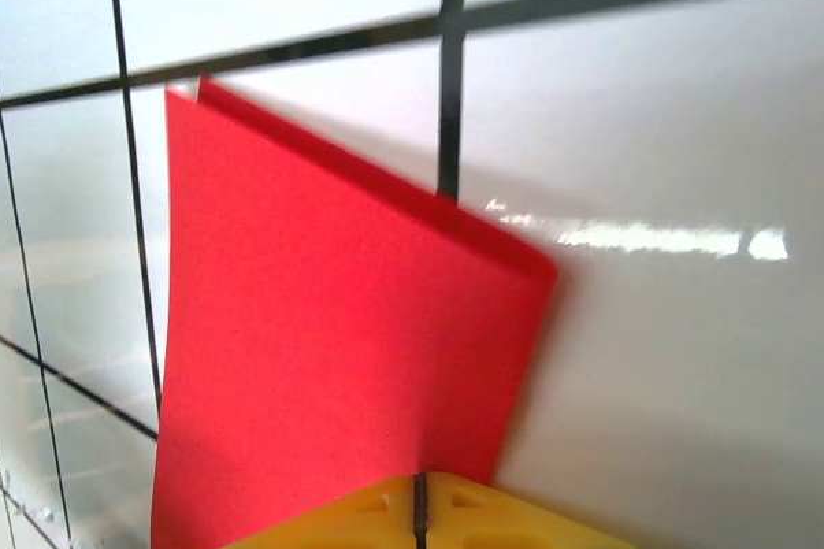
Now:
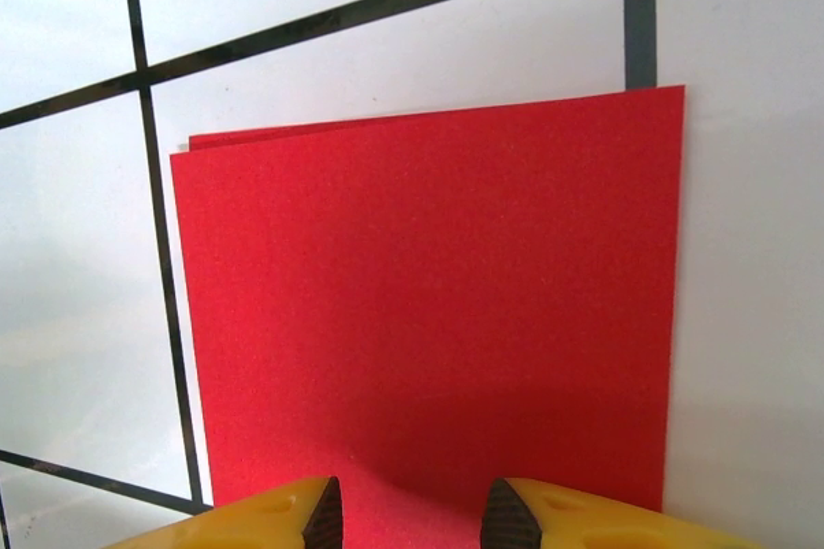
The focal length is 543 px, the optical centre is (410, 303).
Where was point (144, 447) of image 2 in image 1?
[131, 380]
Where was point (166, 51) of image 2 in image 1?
[140, 51]
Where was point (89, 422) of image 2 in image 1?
[97, 352]
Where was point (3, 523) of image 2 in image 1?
[49, 417]
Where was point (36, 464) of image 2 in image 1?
[66, 377]
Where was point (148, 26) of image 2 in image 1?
[128, 26]
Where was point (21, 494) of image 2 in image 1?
[55, 397]
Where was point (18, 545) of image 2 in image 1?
[58, 437]
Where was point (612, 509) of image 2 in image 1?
on the gripper
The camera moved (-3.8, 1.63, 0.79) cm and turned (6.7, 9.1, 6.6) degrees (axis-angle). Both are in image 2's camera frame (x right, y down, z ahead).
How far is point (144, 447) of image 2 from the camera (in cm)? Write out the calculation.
In image 1: (131, 380)
Lens distortion: small
Corrected for the turn = (131, 380) rotated by (-6.7, -9.1, -6.6) degrees = (17, 499)
Disparity in x = 17 - 144 = -127 px
Pixels from centre = 17 - 410 = -393 px
Depth = (focal length * move right - pixels from centre * move ahead) / disparity = (543 * (-3.8) - (-393) * 0.79) / (-127) = (-2063.4 - (-310.47)) / (-127) = -1752.93 / (-127) = 13.8 cm
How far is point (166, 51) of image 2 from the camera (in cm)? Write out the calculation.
In image 1: (140, 51)
Lens distortion: small
Corrected for the turn = (140, 51) rotated by (-6.7, -9.1, -6.6) degrees = (12, 142)
Disparity in x = 12 - 166 = -154 px
Pixels from centre = 12 - 410 = -398 px
Depth = (focal length * move right - pixels from centre * move ahead) / disparity = (543 * (-3.8) - (-398) * 0.79) / (-154) = (-2063.4 - (-314.42)) / (-154) = -1748.98 / (-154) = 11.4 cm
